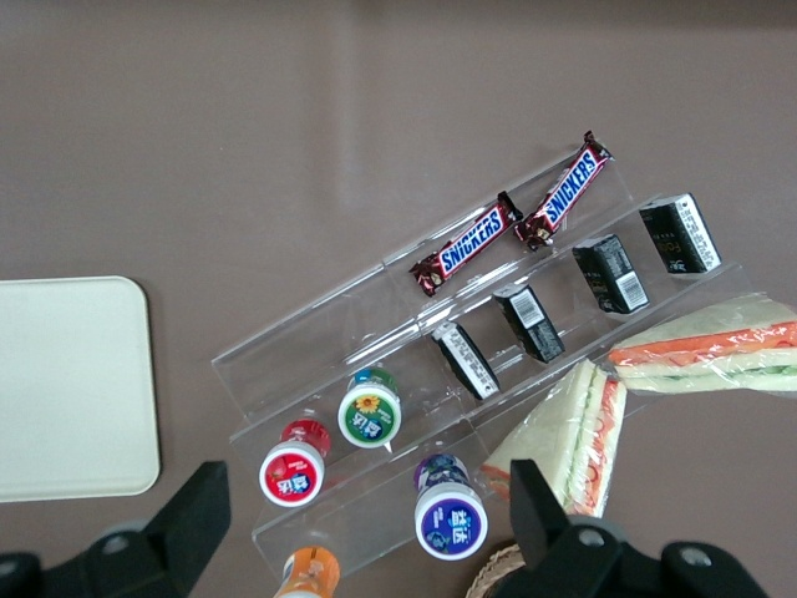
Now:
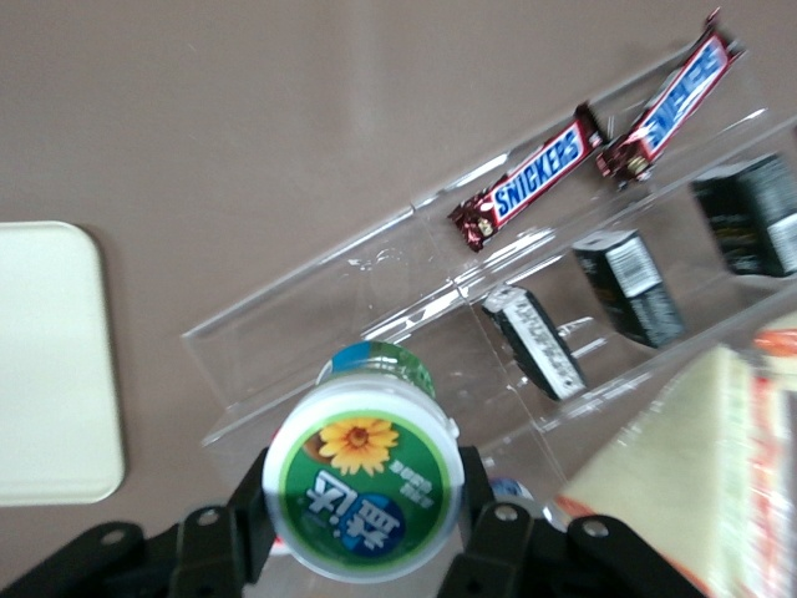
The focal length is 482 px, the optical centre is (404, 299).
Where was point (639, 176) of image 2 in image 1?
[546, 241]
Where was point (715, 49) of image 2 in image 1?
[591, 155]
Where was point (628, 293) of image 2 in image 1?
[526, 325]
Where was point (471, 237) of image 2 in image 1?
[426, 285]
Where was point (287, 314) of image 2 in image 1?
[289, 344]
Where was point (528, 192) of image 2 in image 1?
[465, 254]
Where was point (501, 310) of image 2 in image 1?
[440, 338]
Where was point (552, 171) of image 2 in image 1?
[482, 239]
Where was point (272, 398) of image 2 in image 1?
[277, 409]
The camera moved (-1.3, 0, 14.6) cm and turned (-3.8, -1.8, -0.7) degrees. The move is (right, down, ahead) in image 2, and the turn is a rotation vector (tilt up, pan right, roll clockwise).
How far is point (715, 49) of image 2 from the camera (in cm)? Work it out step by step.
In image 1: (591, 155)
Lens distortion: small
Without the rotation = (591, 155) rotated by (3.8, 1.8, 0.7) degrees = (615, 120)
Parallax in x = 615 - 715 = -100 px
Pixels from centre = 615 - 404 = 211 px
Depth = (focal length · move right - pixels from centre · move ahead) / parallax = (482 · (-1.3) - 211 · 14.6) / (-100) = (-626.6 - 3080.6) / (-100) = -3707.2 / (-100) = 37.1 cm
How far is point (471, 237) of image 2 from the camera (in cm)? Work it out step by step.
In image 1: (426, 285)
Lens distortion: small
Without the rotation = (426, 285) rotated by (3.8, 1.8, 0.7) degrees = (442, 253)
Parallax in x = 442 - 471 = -29 px
Pixels from centre = 442 - 404 = 38 px
Depth = (focal length · move right - pixels from centre · move ahead) / parallax = (482 · (-1.3) - 38 · 14.6) / (-29) = (-626.6 - 554.8) / (-29) = -1181.4 / (-29) = 40.7 cm
